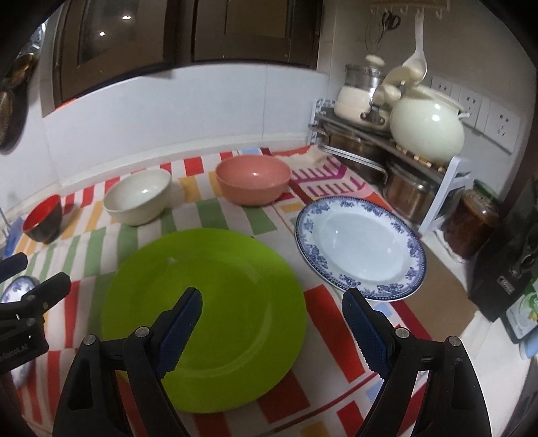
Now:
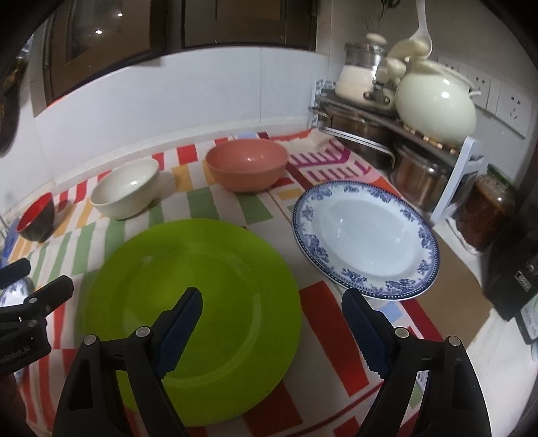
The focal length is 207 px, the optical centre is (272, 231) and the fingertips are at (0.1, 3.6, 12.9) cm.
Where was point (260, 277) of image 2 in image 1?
[269, 281]
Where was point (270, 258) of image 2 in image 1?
[277, 264]
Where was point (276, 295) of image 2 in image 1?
[284, 296]
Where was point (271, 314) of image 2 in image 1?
[280, 312]
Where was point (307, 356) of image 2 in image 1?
[312, 348]
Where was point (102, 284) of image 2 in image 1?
[116, 288]
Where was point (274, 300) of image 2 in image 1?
[283, 300]
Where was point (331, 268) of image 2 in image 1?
[330, 273]
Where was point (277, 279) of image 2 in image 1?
[284, 282]
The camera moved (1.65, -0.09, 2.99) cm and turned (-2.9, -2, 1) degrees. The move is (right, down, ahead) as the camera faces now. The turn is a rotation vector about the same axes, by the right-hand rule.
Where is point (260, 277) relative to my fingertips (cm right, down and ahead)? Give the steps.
Same point in image 1: (269, 281)
Lens distortion: small
Corrected for the turn = (269, 281) rotated by (2.9, 2, -1) degrees = (277, 270)
Disparity in x = 277 - 260 = 17 px
Pixels from centre = 277 - 272 = 5 px
Depth = (focal length * move right - pixels from centre * move ahead) / disparity = (207 * 1.65 - 5 * 2.99) / 17 = (341.55 - 14.95) / 17 = 326.6 / 17 = 19.2 cm
Right of the camera = (x - centre x) * depth / focal length = (260 - 272) * 19.2 / 207 = -1.1 cm
Down from the camera = (y - centre y) * depth / focal length = (277 - 231) * 19.2 / 207 = 4.3 cm
From the fingertips = (right, down, depth) - fingertips = (-1.1, 4.3, 19.2) - (0.1, 3.6, 12.9) = (-1.2, 0.7, 6.3) cm
Would the fingertips close on that exact spot? no
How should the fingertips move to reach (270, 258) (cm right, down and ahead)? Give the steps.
Same point in image 1: (277, 264)
Lens distortion: small
Corrected for the turn = (277, 264) rotated by (2.9, 2, -1) degrees = (285, 253)
Disparity in x = 285 - 270 = 15 px
Pixels from centre = 285 - 272 = 13 px
Depth = (focal length * move right - pixels from centre * move ahead) / disparity = (207 * 1.65 - 13 * 2.99) / 15 = (341.55 - 38.87) / 15 = 302.68 / 15 = 20.2 cm
Right of the camera = (x - centre x) * depth / focal length = (270 - 272) * 20.2 / 207 = -0.2 cm
Down from the camera = (y - centre y) * depth / focal length = (258 - 231) * 20.2 / 207 = 2.6 cm
From the fingertips = (right, down, depth) - fingertips = (-0.2, 2.6, 20.2) - (0.1, 3.6, 12.9) = (-0.3, -1.0, 7.3) cm
Would the fingertips close on that exact spot? no
